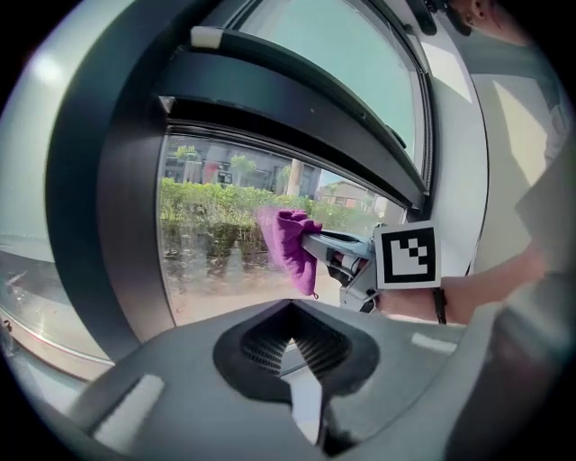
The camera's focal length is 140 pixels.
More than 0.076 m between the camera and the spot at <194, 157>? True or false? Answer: true
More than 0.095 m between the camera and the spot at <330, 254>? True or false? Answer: true
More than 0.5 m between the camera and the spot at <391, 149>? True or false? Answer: false
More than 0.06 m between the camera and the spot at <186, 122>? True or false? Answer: true
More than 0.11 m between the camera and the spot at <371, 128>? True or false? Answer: true
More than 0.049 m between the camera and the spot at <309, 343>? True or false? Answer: true
